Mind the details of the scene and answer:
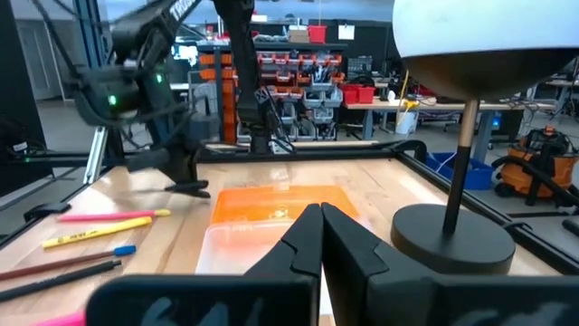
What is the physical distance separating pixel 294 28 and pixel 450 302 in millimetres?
2351

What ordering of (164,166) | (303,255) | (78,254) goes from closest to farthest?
(303,255)
(78,254)
(164,166)

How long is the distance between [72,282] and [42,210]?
22.1 cm

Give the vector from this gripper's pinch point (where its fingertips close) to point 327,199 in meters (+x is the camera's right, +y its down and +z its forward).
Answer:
(0.055, 0.045, 0.420)

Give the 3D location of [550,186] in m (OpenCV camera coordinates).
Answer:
(1.944, 0.163, 2.168)

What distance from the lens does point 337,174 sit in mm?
664

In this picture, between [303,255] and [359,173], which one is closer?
[303,255]

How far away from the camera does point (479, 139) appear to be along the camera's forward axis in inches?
108.43

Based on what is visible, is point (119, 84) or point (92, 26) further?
point (92, 26)

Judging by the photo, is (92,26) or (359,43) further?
(359,43)

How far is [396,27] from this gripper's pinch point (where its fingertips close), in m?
0.302

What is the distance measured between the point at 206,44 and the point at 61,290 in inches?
97.63

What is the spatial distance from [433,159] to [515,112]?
5.066 ft

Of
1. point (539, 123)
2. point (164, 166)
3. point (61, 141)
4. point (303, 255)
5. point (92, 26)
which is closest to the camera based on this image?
point (303, 255)

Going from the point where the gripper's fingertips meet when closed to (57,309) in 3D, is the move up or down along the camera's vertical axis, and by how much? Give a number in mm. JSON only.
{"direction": "down", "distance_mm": 130}

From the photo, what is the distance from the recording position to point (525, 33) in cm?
25.2

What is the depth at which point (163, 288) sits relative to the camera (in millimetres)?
35

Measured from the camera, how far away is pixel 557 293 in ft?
0.113

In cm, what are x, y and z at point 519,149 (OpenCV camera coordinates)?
(187.0, -11.7, 236.5)

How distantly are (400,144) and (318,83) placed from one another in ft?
4.923

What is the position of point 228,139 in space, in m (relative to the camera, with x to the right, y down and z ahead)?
(-0.541, -0.219, 2.540)

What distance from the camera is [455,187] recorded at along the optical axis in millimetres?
381

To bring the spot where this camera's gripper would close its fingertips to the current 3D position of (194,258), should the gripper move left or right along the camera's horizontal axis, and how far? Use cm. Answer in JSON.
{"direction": "left", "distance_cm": 13.5}

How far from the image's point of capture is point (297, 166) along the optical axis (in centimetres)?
71.4

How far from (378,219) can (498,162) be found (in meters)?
2.610

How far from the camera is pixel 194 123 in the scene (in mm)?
466

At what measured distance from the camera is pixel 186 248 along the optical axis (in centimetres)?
39.7
